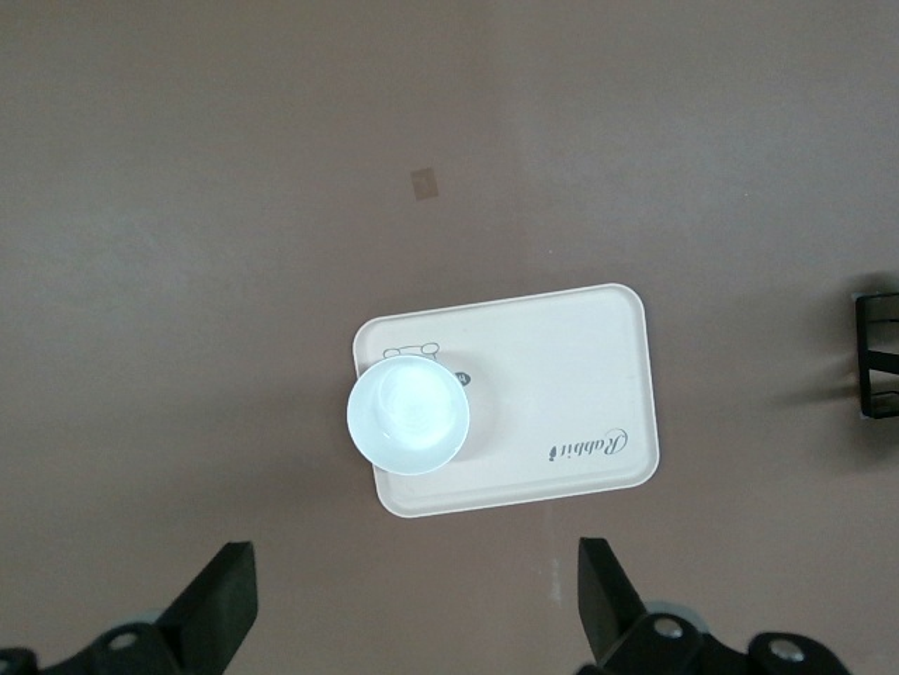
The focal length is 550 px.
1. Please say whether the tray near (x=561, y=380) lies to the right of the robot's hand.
Yep.
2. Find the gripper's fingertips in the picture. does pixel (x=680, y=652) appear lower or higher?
Lower.
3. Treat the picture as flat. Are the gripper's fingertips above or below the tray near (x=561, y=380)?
Below.
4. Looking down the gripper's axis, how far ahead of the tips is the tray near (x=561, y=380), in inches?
16.3 inches.
